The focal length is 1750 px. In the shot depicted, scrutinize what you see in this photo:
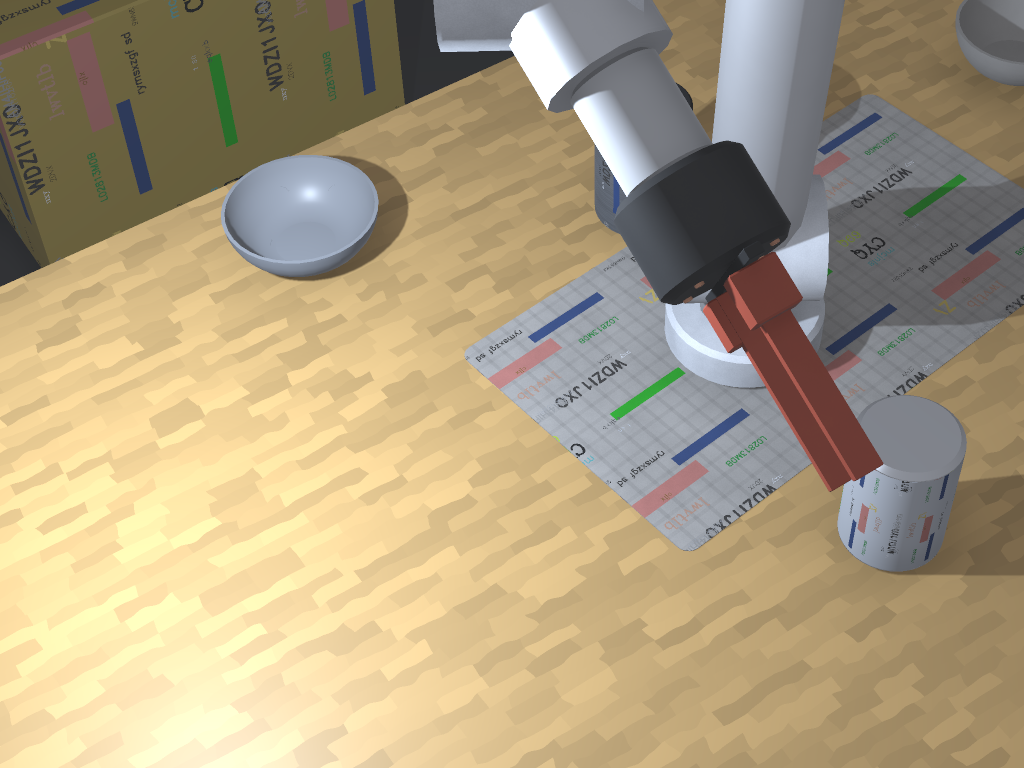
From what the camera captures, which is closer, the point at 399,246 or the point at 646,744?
the point at 646,744

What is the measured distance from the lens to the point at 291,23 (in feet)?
8.596

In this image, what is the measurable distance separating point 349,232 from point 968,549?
1.843 ft

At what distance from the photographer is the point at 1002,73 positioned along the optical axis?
1.513 meters

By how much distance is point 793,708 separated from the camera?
3.766ft

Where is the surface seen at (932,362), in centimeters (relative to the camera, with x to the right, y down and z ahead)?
(32.3, -1.6, 134.0)

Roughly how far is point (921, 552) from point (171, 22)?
1633 millimetres

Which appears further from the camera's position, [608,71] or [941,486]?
[941,486]

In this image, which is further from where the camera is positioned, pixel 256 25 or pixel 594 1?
pixel 256 25

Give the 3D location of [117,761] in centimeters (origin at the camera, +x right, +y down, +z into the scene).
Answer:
(-25.7, 24.6, 114.0)

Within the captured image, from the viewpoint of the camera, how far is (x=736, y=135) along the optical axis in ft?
3.749

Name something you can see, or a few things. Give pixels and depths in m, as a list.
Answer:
- can (906,487): 1.140 m

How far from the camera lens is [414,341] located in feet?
4.510

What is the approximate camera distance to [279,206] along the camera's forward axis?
1.466 m

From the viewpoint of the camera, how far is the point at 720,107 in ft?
3.755

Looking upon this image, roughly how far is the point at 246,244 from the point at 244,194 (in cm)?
4.5

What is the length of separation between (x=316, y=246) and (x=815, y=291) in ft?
1.385

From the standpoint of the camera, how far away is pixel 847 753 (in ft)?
3.691
